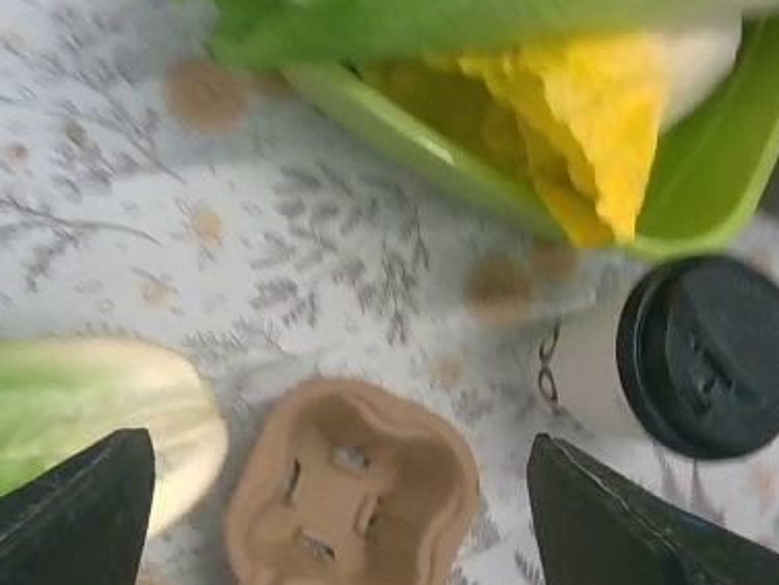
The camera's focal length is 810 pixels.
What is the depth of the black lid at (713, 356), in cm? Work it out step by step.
Physical size ≈ 8.4 cm
Edge pixels: (713, 255), (713, 459)
Size in the image = 459 − 255 = 204 px
Depth = focal length × physical size / size in the image = 810 × 8.4 / 204 = 33.4 cm
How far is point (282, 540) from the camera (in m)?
0.382
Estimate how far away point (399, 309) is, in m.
0.418
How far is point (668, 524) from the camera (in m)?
0.100
